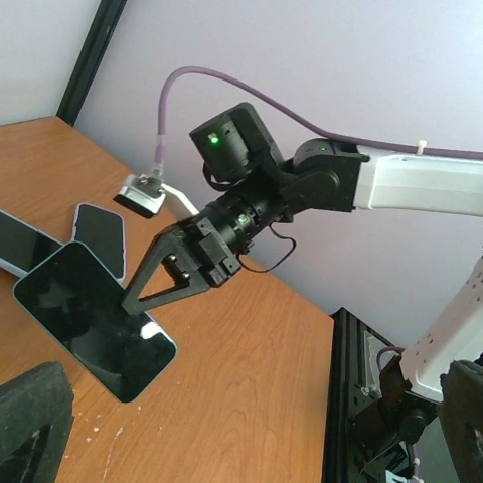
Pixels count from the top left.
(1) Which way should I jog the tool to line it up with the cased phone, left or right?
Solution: left
